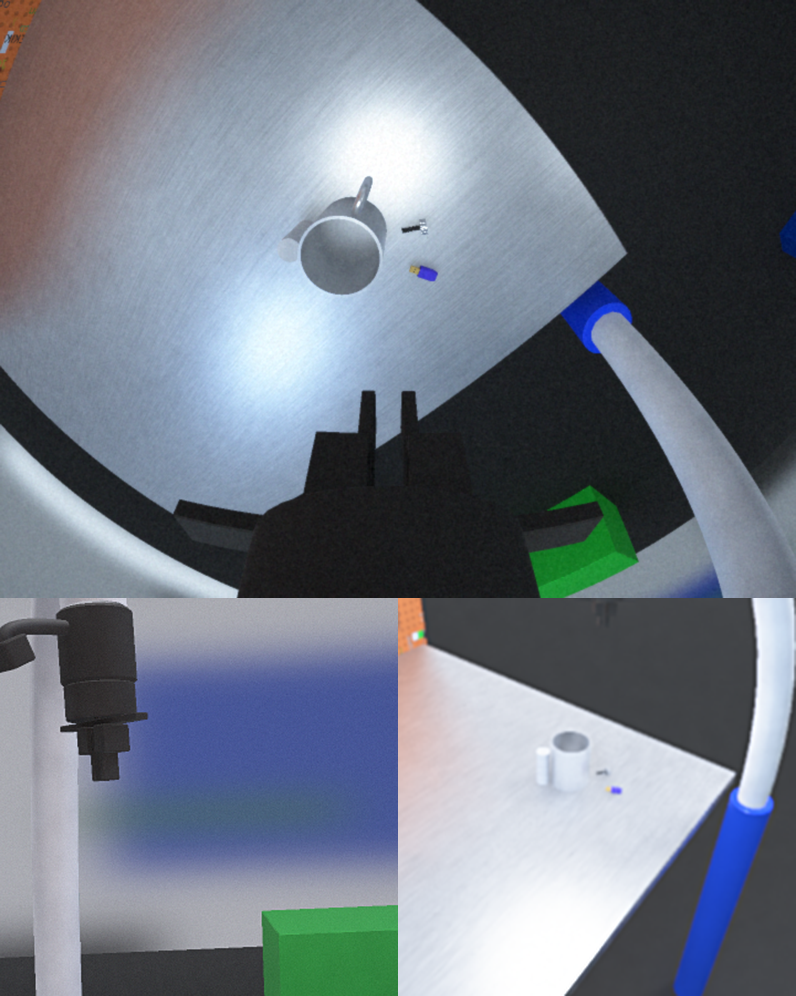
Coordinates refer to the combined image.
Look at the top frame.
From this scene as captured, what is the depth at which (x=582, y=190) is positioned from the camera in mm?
414

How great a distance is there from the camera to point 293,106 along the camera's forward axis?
0.374 metres

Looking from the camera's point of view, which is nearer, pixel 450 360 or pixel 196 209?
pixel 196 209

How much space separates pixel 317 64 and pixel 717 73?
1.640m

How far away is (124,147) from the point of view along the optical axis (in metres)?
0.382

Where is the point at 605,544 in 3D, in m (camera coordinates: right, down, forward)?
(1.223, 1.438, 1.535)

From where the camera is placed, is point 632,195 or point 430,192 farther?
point 632,195

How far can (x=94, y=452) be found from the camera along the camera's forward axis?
710 mm

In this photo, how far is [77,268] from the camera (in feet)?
1.524

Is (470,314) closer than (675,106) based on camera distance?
Yes

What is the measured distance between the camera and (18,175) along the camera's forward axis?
1.240 feet

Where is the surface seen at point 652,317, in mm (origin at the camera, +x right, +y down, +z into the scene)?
(1158, 83, 1363)

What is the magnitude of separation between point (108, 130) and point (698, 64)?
5.966 feet

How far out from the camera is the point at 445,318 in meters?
0.499

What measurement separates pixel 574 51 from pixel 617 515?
279.3 cm

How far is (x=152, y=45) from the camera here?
32.1cm

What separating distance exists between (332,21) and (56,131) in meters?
0.484
